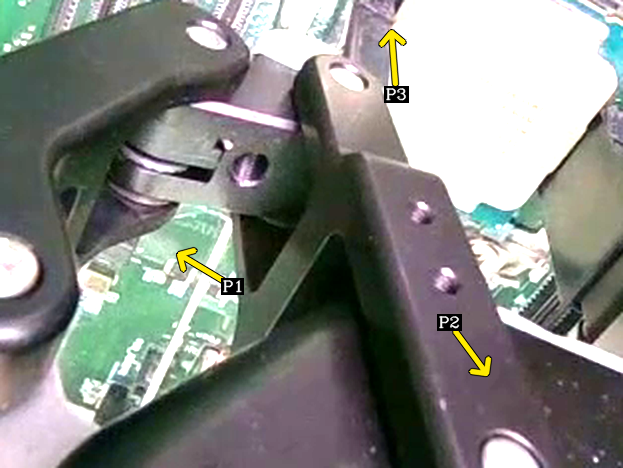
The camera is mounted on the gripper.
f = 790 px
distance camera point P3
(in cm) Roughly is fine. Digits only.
13
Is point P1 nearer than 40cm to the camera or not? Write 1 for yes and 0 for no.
1
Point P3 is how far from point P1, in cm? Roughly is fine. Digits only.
9
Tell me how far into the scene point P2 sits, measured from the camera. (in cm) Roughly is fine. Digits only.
7
